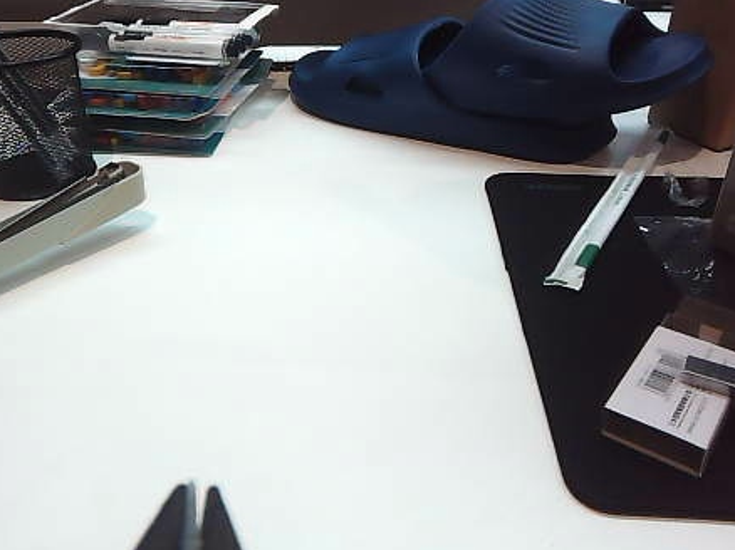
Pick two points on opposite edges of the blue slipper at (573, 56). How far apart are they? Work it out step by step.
Actual size ≈ 9.1 cm
Edges: (551, 120), (592, 1)
Size in the image = √((592 - 551)² + (120 - 1)²) = 126 px
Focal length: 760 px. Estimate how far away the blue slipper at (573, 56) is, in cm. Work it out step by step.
Depth = focal length · actual size / size in the image = 760 · 9.1 / 126 = 54.9 cm
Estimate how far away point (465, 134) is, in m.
0.573
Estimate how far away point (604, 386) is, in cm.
33.8
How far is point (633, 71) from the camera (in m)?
0.519
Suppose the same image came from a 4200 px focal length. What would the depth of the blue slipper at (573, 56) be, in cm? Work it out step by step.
Depth = focal length · actual size / size in the image = 4200 · 9.1 / 126 = 303.3 cm
